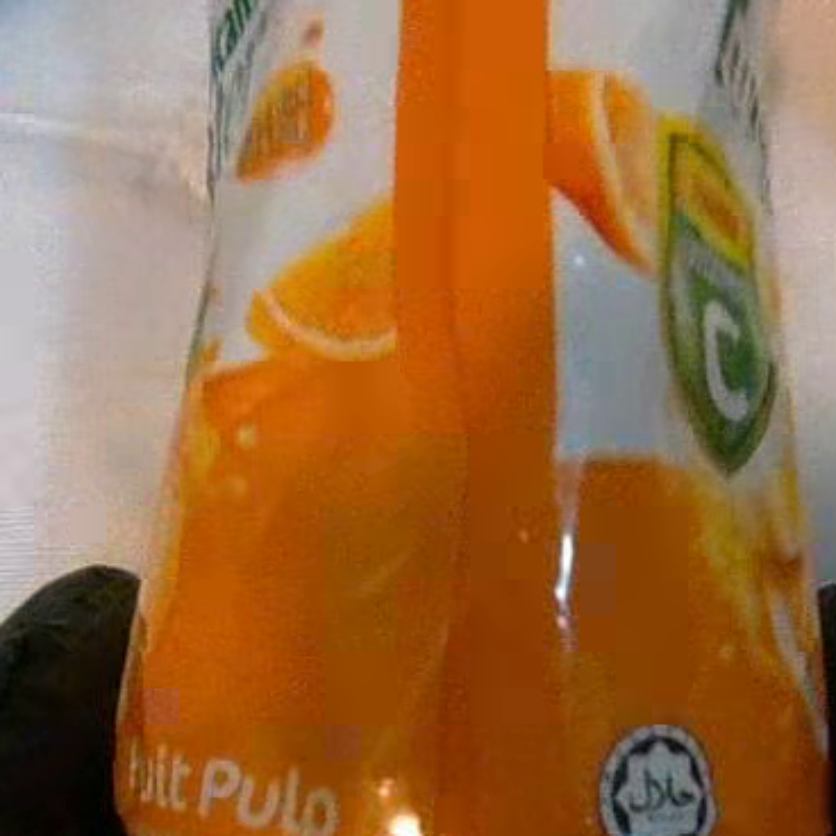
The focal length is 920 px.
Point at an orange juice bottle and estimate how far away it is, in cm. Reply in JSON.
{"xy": [471, 775], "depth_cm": 5.9}
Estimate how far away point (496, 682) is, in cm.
6.0
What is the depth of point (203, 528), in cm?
6.9
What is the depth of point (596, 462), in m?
0.063
